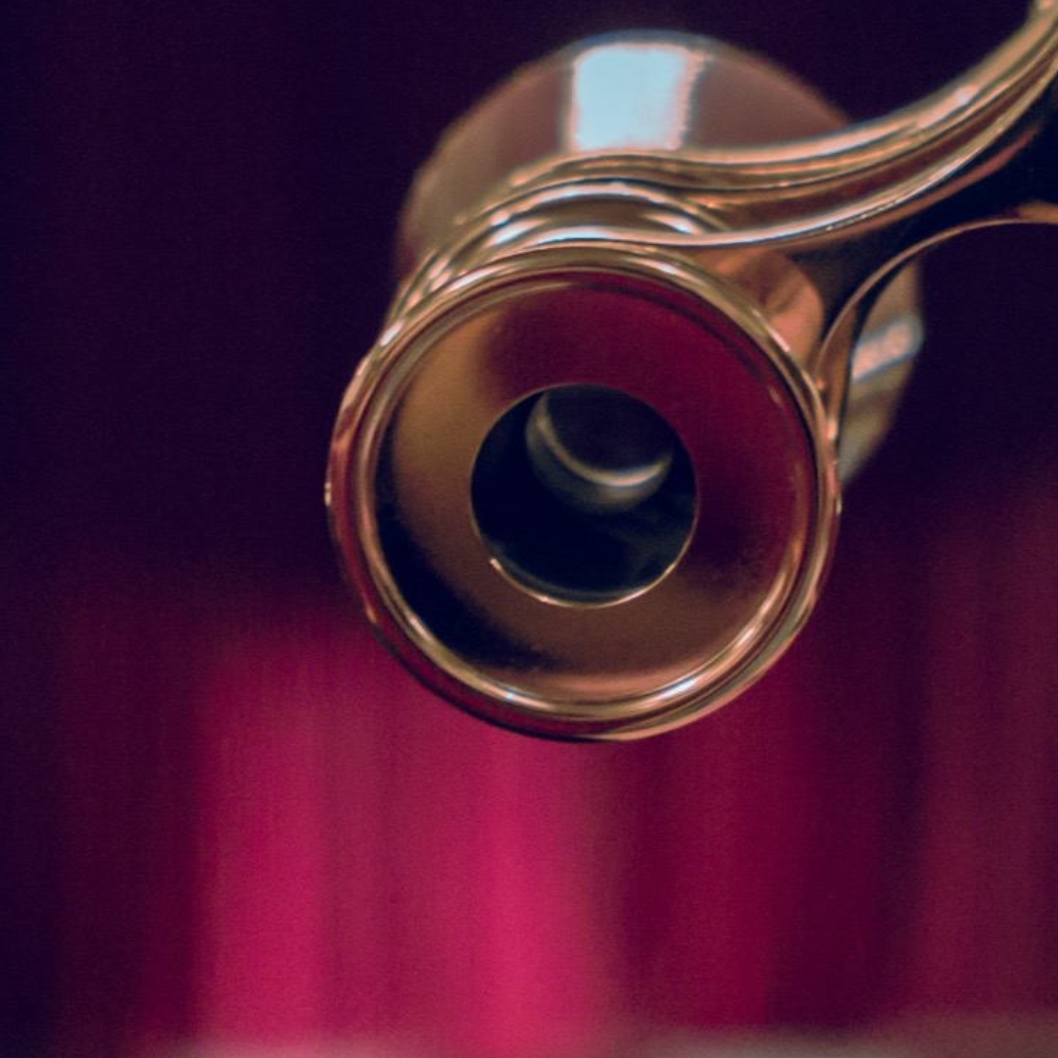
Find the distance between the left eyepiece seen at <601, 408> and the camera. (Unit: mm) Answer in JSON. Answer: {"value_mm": 209}
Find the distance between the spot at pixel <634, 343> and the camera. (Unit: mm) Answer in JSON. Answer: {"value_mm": 198}
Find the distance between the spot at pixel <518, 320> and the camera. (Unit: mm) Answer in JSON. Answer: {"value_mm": 197}
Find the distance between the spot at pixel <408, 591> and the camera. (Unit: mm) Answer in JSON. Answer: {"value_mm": 201}
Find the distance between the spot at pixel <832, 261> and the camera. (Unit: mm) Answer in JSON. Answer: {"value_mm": 208}
